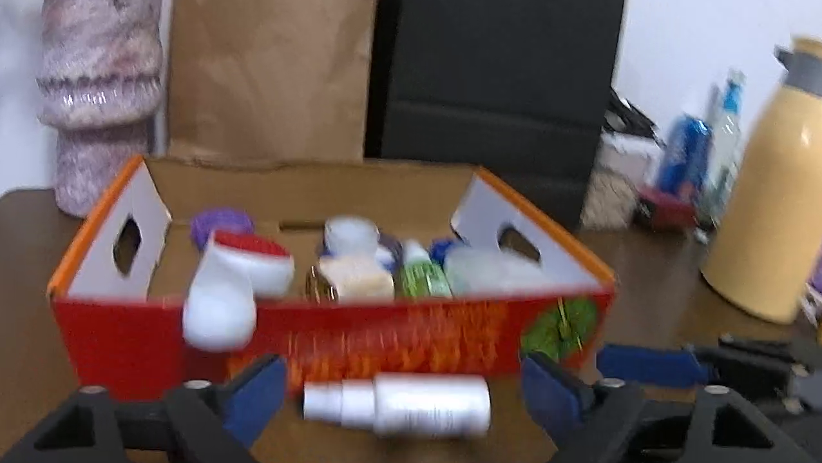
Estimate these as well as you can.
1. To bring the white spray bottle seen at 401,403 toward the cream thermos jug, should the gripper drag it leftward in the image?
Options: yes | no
no
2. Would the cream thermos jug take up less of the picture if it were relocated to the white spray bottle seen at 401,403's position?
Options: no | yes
no
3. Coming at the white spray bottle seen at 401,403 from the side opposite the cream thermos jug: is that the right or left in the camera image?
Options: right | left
left
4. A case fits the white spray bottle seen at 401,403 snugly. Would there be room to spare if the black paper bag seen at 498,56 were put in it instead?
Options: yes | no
no
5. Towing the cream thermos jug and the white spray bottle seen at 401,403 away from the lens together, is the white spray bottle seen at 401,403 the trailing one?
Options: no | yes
yes
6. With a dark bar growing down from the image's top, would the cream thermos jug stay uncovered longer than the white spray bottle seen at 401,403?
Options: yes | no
no
